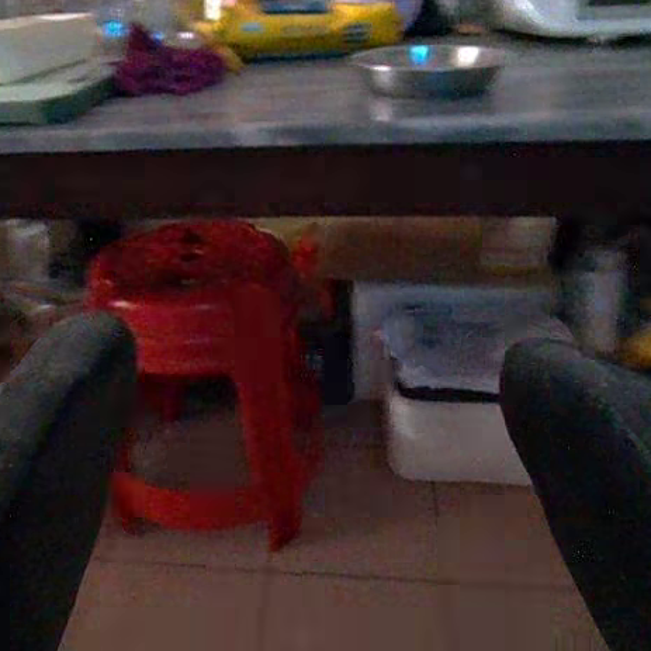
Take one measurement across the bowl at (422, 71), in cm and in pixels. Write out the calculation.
True size ≈ 12.5 cm
Opposite edges: (362, 71), (498, 71)
Size in the image = 498 − 362 = 136 px
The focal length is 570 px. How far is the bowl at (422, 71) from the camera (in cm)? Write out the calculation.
Depth = focal length × true size ÷ size in the image = 570 × 12.5 ÷ 136 = 52.4 cm
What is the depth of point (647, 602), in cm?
6.4
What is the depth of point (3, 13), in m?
1.049
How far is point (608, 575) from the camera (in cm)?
7.2
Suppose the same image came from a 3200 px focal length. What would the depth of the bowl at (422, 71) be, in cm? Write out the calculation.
Depth = focal length × true size ÷ size in the image = 3200 × 12.5 ÷ 136 = 294.1 cm
